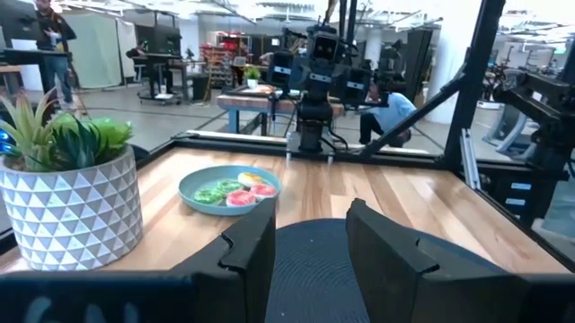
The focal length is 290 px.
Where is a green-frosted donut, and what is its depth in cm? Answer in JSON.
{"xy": [207, 196], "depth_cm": 48.7}
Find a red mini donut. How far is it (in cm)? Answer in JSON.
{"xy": [240, 197], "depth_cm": 49.7}
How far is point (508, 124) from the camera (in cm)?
269.5
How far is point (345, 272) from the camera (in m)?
0.36
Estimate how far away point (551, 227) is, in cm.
212.5
